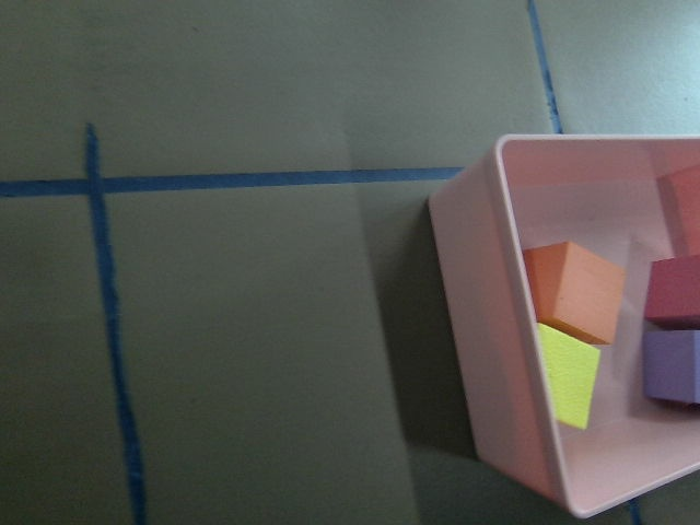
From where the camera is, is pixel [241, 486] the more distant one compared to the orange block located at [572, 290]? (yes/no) no
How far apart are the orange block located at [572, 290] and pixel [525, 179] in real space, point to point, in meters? 0.105 m
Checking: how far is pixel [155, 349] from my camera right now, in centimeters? 32.3 cm
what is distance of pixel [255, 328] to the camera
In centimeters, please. 34.9 cm
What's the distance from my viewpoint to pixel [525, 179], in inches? 17.0 in
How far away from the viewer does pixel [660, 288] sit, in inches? 19.1 in
